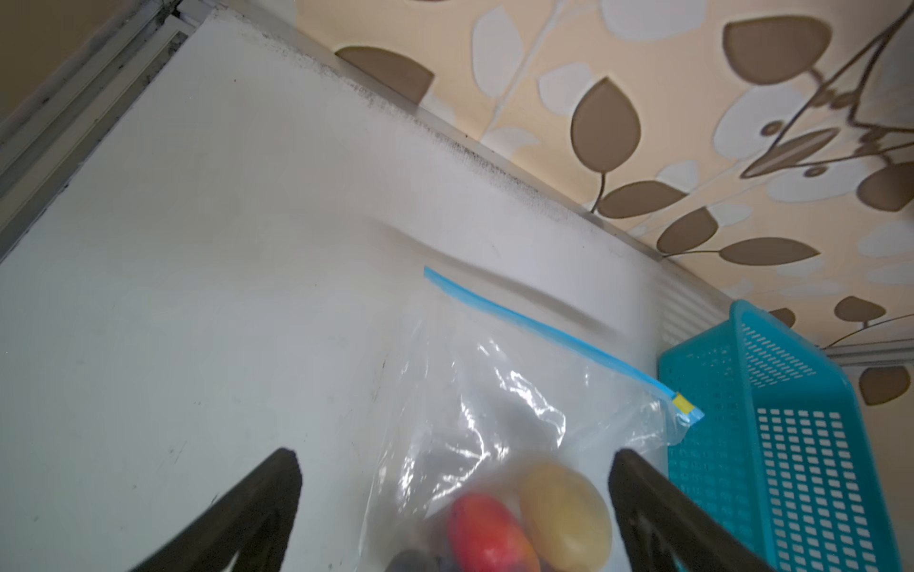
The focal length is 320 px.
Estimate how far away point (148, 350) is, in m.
0.195
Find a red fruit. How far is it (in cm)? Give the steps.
Pixel: (490, 545)
Endpoints: (447, 532), (523, 532)
Apparent size = 523 - 447 = 76 px
Physical size ~ 5.1 cm
Depth = focal length * physical size / apparent size = 320 * 5.1 / 76 = 21.5 cm
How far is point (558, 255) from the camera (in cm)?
38.3
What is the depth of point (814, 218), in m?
0.399
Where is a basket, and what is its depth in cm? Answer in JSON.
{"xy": [776, 467], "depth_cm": 41.7}
